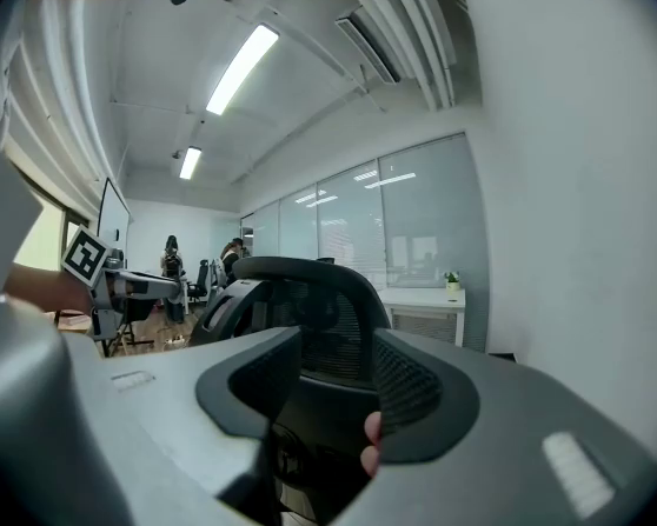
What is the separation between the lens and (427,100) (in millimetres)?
1254

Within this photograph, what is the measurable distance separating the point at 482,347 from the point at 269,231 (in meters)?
3.81

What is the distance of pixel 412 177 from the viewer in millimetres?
1673

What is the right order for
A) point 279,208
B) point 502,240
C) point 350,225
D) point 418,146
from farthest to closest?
point 279,208 > point 350,225 > point 418,146 > point 502,240

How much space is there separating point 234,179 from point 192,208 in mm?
1298

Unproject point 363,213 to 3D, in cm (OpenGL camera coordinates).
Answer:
(42.9, 61.1, -211.9)

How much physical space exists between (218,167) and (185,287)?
275.2 centimetres

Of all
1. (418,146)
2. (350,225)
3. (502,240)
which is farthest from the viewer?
(350,225)

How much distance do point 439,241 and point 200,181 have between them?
523.5 cm

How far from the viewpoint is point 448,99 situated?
3.802 ft

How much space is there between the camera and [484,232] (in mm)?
1277

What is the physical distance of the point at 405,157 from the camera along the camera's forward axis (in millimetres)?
1694

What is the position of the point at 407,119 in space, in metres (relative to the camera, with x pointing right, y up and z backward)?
(0.928, 1.674, -1.587)

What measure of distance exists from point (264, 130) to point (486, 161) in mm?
3191

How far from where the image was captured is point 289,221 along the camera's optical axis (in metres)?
3.11

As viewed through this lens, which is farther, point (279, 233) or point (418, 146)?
point (279, 233)

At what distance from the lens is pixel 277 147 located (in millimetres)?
3200

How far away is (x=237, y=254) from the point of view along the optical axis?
7.849ft

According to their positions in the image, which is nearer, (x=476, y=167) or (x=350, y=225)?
(x=476, y=167)

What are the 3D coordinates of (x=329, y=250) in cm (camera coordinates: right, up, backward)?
(0.7, 18.3, -252.2)

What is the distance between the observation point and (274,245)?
3.43 meters

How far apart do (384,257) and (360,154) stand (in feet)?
4.51
